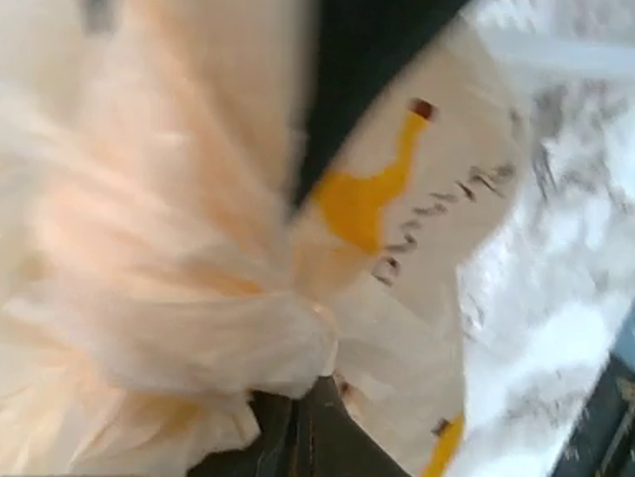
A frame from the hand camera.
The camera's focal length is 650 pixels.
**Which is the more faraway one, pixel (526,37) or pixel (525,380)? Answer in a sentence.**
Pixel (525,380) is further.

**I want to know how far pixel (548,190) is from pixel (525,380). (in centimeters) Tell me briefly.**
roughly 9.2 cm

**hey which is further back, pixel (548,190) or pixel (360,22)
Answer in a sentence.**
Pixel (548,190) is the more distant one.

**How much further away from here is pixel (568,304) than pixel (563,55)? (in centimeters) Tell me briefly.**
by 9.5 cm

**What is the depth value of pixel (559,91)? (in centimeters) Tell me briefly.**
Roughly 32.5 cm from the viewpoint.

